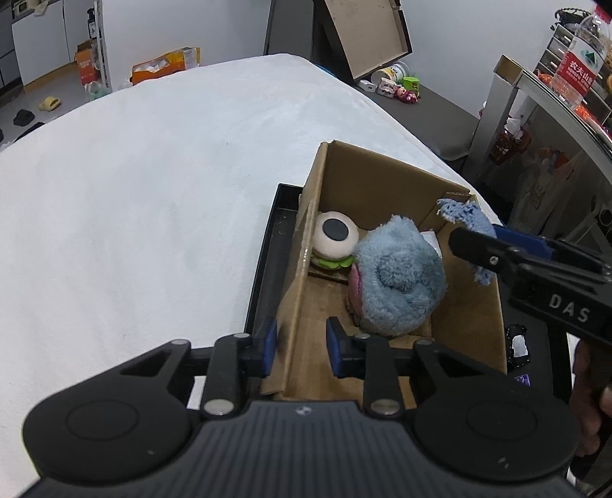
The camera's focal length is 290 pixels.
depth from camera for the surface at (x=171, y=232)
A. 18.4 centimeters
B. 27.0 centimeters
B.
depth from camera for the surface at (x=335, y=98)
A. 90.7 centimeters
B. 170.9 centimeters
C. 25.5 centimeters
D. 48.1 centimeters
D.
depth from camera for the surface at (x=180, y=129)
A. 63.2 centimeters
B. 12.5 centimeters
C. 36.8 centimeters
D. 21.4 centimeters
C.
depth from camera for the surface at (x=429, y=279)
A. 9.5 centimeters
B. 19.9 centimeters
B.
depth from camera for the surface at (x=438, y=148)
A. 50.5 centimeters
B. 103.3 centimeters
A.
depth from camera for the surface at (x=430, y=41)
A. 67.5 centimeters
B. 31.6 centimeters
A.
